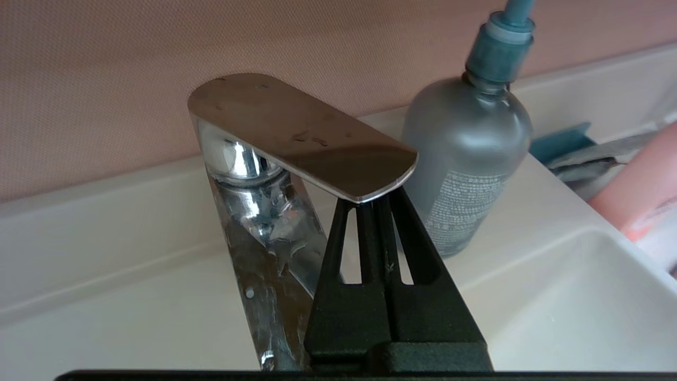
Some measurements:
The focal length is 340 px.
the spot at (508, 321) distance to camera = 32 centimetres.
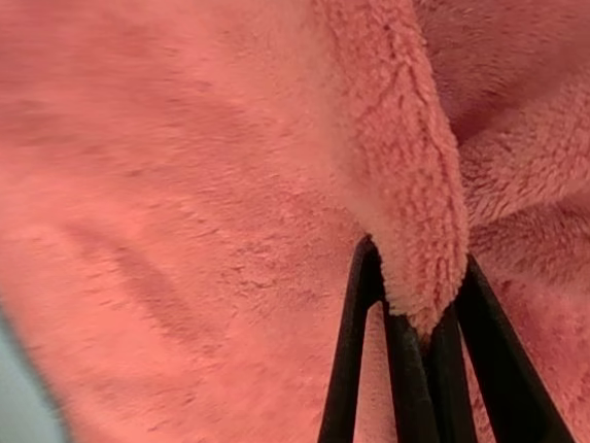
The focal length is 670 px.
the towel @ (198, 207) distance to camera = 15 centimetres.
